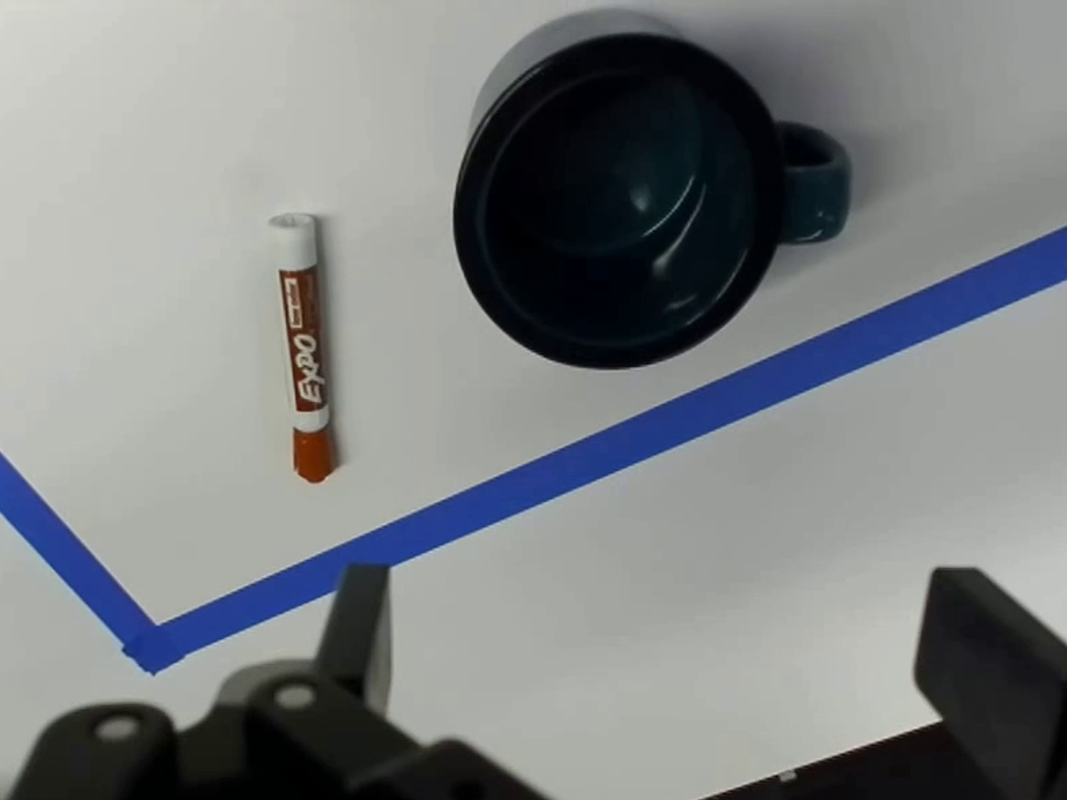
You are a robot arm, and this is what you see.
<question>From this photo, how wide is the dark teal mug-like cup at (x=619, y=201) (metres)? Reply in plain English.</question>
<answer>Edge to edge, the dark teal mug-like cup at (x=619, y=201) spans 0.101 m.</answer>
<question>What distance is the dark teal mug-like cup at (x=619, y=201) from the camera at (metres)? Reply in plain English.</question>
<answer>Relative to the camera, the dark teal mug-like cup at (x=619, y=201) sits at a depth of 0.378 m.</answer>
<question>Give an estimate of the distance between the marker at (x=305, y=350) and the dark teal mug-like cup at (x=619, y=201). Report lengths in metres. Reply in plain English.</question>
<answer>The straight-line distance between the marker at (x=305, y=350) and the dark teal mug-like cup at (x=619, y=201) is 0.140 m.</answer>
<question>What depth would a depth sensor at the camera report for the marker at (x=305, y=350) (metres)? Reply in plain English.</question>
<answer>The marker at (x=305, y=350) lies at roughly 0.413 m from the camera.</answer>
